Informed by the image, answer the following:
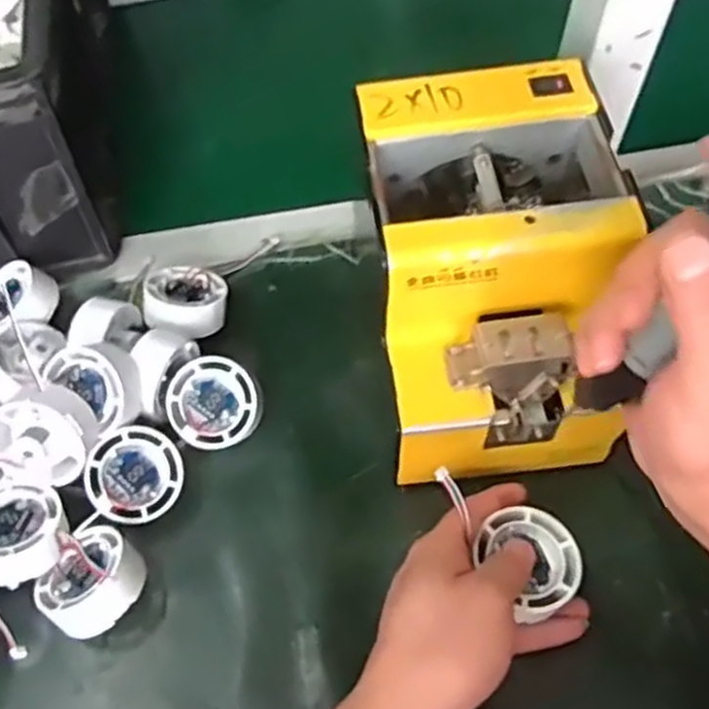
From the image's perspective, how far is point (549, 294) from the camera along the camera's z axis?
0.388m

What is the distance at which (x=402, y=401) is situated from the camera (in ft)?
1.279

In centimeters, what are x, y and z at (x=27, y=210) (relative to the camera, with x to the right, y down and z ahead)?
(-21.4, -9.4, 47.9)

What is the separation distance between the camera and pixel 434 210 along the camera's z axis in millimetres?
443

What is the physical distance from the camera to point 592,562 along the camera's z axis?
1.403 ft

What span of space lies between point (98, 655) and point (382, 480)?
188 mm

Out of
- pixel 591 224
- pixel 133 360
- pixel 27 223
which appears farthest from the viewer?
pixel 27 223

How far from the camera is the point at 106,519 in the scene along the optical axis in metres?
0.418

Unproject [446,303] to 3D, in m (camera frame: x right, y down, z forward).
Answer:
(0.047, -0.026, 0.397)

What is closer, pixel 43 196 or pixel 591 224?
pixel 591 224

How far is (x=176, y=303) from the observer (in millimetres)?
475

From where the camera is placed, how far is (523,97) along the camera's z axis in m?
0.402

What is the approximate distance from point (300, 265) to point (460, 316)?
168 mm

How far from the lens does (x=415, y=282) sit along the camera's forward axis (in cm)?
36.5

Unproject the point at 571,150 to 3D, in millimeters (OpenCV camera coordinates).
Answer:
(117, -112, 423)

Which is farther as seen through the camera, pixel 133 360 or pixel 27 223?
pixel 27 223

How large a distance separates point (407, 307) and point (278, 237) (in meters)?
0.183

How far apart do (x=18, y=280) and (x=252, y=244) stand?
0.534 ft

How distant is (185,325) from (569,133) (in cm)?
25.2

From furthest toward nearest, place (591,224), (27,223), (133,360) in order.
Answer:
1. (27,223)
2. (133,360)
3. (591,224)

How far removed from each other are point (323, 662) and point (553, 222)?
0.254 metres

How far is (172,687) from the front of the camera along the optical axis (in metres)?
0.394

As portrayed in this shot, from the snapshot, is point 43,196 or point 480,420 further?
point 43,196
